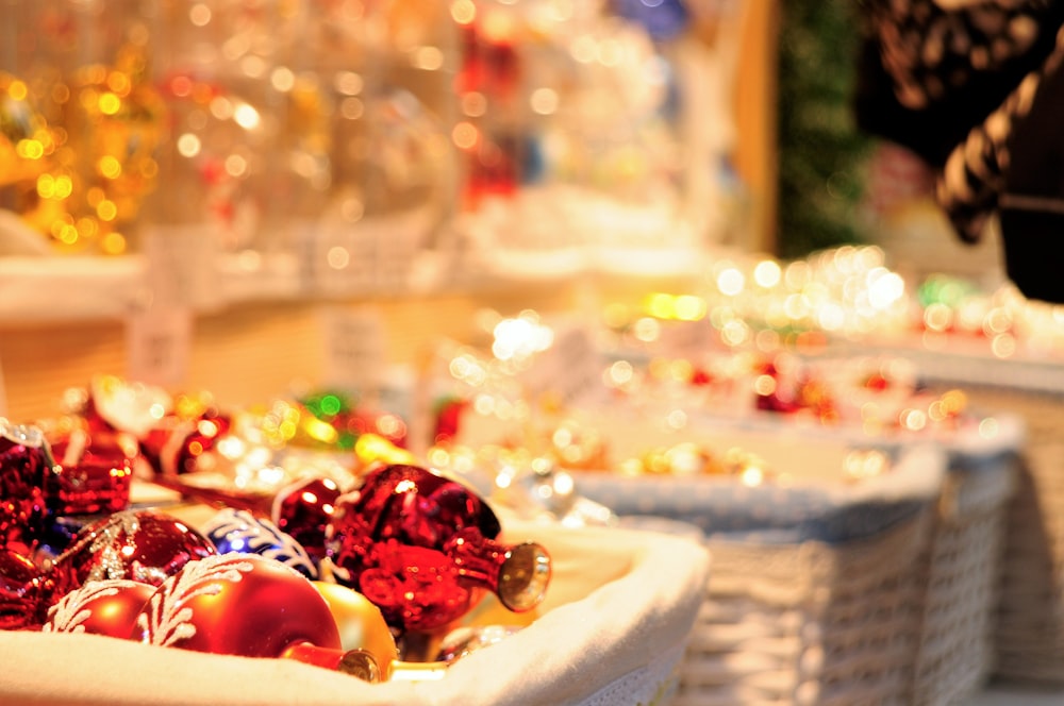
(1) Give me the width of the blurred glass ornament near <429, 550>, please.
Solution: 0.059 m
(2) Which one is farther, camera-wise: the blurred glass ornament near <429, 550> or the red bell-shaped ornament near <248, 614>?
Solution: the blurred glass ornament
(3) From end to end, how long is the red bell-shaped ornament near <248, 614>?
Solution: 0.072 m
